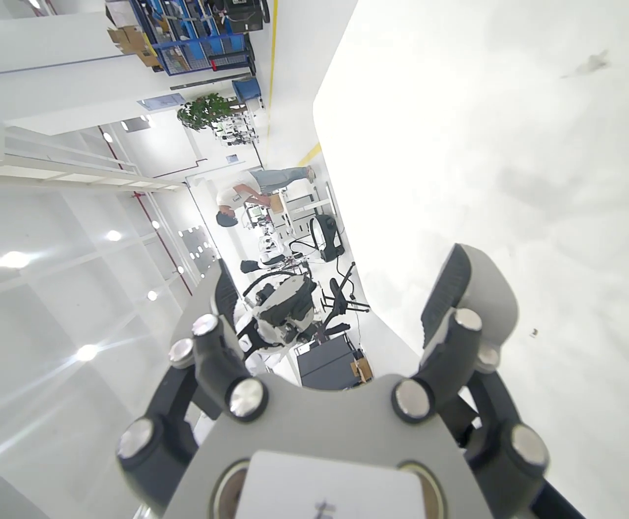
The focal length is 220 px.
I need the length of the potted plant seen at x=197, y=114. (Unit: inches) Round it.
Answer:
Approx. 43 inches
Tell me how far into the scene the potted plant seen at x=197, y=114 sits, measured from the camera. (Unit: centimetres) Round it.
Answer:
Approx. 459 centimetres
